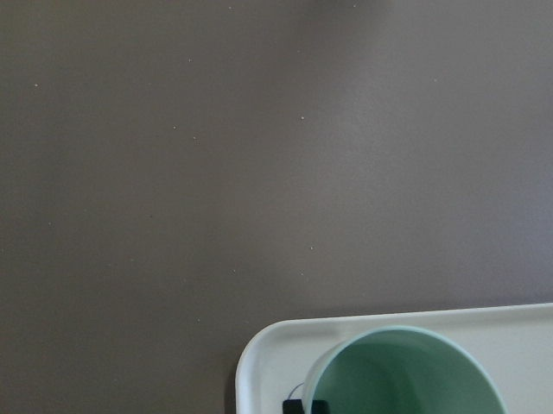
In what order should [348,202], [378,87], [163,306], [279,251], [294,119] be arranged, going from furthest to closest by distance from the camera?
[378,87] > [294,119] > [348,202] > [279,251] > [163,306]

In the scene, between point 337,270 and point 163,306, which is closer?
point 163,306

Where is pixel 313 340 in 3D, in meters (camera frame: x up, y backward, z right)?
(-0.085, -0.259, 0.023)

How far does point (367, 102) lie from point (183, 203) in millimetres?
174

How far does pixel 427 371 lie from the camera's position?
0.21 m

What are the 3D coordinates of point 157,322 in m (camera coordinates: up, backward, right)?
(-0.071, -0.254, -0.075)

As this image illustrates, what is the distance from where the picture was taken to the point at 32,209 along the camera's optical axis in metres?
0.27

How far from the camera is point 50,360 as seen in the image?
0.783 feet

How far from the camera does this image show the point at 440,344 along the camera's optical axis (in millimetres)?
212

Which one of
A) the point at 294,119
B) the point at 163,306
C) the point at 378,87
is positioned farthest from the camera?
the point at 378,87

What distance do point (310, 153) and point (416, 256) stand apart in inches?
4.31

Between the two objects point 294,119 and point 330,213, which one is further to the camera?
point 294,119

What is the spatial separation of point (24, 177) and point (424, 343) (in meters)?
0.28

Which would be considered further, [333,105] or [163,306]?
[333,105]

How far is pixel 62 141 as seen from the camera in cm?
29.0

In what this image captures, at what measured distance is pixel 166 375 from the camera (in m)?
0.24

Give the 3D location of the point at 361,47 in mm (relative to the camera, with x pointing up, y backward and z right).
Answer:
(144, -358, 75)

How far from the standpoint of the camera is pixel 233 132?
1.018ft

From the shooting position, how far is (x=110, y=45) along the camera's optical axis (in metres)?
0.33

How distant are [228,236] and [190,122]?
0.10 m

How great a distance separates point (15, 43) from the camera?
1.035ft

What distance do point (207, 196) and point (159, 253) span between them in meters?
0.05

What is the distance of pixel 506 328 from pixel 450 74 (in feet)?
0.72
